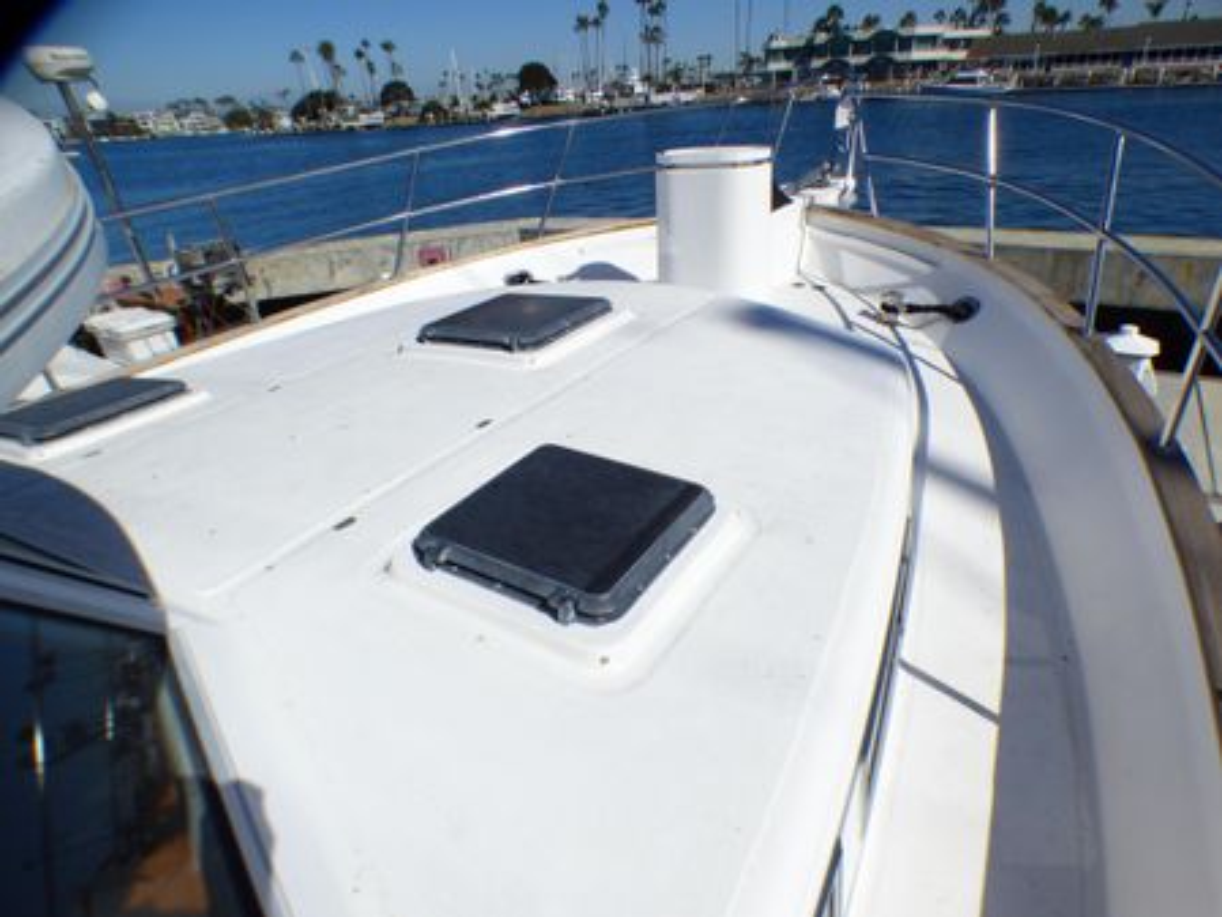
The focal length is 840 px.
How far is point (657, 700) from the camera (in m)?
1.530
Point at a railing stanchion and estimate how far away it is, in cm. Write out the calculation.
Pixel: (1103, 229)
Edges: (1087, 336), (1119, 134)
Size in the image = √((1119 - 1087)² + (336 - 134)²) = 205 px
Physical size ≈ 63.0 cm
Depth = focal length × physical size / size in the image = 840 × 63.0 / 205 = 258.1 cm
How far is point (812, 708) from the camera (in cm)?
151.7
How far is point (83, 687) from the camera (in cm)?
149.0
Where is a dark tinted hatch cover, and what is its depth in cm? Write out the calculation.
Pixel: (567, 531)
Edges: (415, 545), (711, 512)
Size in the image = √((711 - 415)² + (545 - 512)²) = 298 px
Physical size ≈ 61.0 cm
Depth = focal length × physical size / size in the image = 840 × 61.0 / 298 = 171.9 cm
